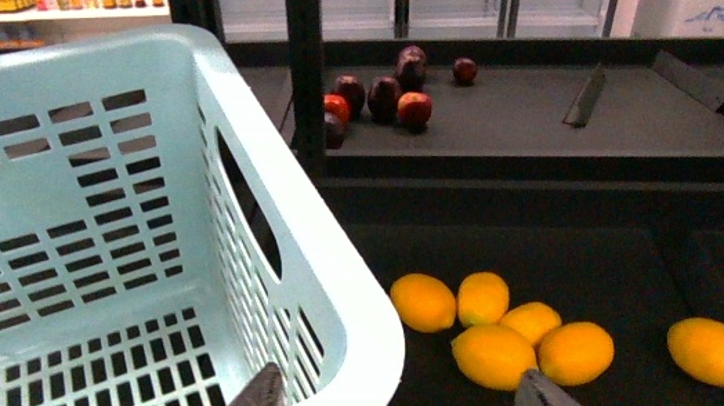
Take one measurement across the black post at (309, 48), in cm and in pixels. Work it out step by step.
True size ~ 4.9 cm
Edges: (289, 50), (322, 48)
Apparent size = sqrt((322 - 289)**2 + (50 - 48)**2) = 33 px
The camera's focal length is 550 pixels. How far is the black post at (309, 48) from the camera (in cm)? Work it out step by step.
Distance = focal length * true size / apparent size = 550 * 4.9 / 33 = 81.7 cm
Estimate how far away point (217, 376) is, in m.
0.40
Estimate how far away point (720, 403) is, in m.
0.57
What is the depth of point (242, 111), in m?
0.27
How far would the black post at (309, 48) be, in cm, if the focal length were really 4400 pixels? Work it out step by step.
Distance = focal length * true size / apparent size = 4400 * 4.9 / 33 = 653.3 cm
